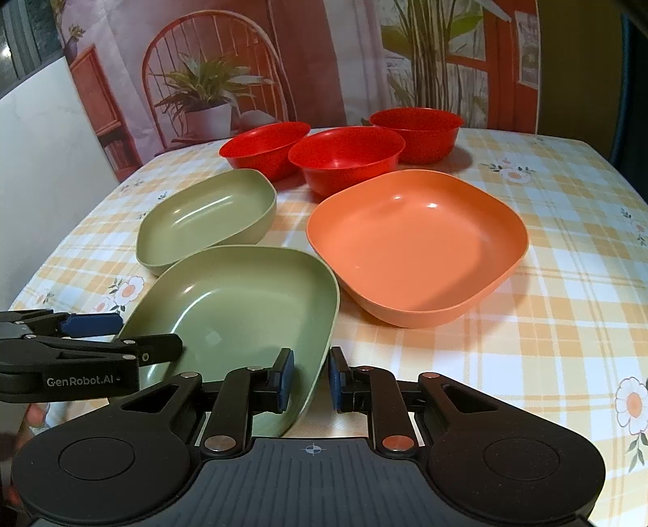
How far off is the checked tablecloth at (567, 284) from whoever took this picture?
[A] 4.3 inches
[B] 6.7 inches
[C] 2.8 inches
[B]
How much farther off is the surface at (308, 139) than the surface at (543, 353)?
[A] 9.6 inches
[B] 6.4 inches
[B]
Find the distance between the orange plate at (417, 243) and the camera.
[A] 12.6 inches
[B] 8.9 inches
[B]
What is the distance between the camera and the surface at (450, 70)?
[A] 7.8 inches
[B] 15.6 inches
[B]
